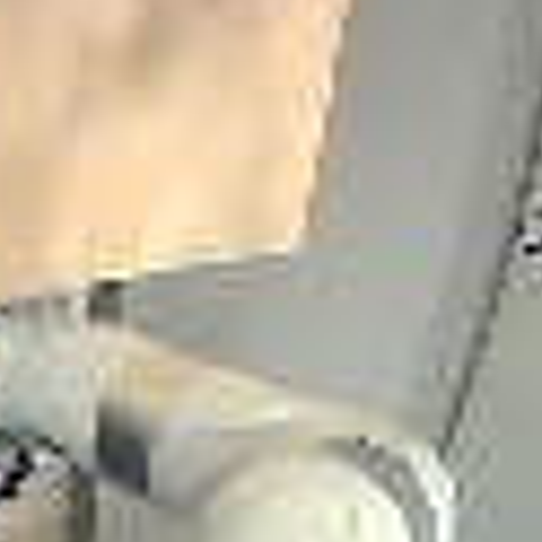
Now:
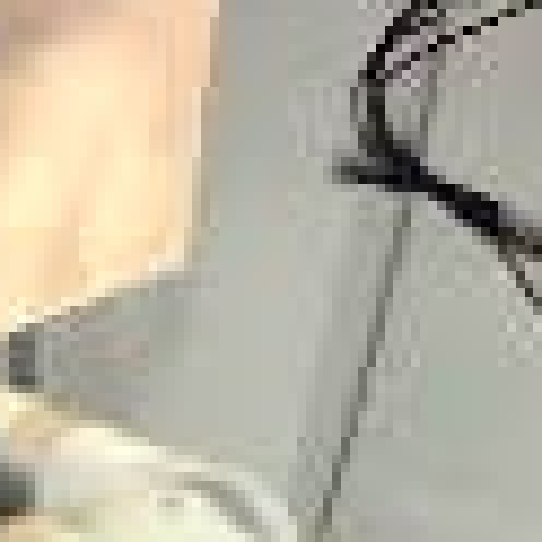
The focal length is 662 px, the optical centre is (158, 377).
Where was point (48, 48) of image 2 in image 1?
out of view
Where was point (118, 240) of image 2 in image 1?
[232, 207]
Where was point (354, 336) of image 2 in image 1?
[447, 359]
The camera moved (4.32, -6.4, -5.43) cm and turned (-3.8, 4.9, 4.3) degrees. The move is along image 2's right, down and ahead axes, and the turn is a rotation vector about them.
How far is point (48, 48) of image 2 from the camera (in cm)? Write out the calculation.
Match in image 1: out of view, so can't triangulate
Depth ≈ 46.6 cm
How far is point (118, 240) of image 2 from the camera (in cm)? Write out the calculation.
Match in image 1: (232, 207)
Lens distortion: small
Without the rotation = (232, 207) rotated by (3.8, -4.9, -4.3) degrees = (161, 157)
Parallax in y = 157 − 240 = -83 px
Pixels from centre = 157 − 377 = -220 px
Depth = (focal length × move down − pixels from centre × move ahead) / parallax = (662 × (-6.4) − (-220) × (-5.43)) / (-83) = (-4236.8 − 1194.6) / (-83) = -5431.4 / (-83) = 65.4 cm
